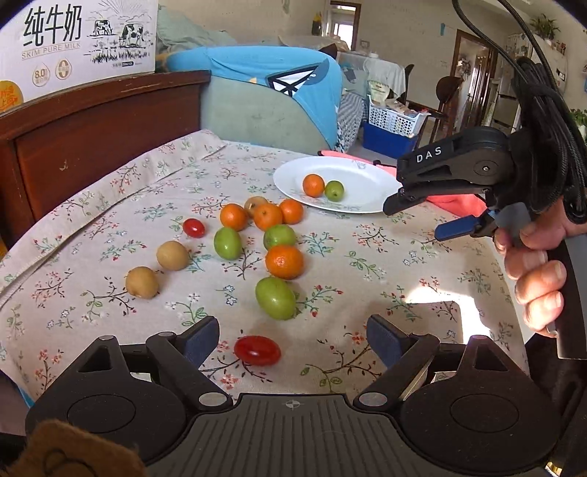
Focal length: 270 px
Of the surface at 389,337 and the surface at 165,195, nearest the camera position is the surface at 389,337.
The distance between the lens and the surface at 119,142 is 0.350 m.
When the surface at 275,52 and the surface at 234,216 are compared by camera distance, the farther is the surface at 275,52.
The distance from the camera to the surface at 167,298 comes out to 0.219 m.
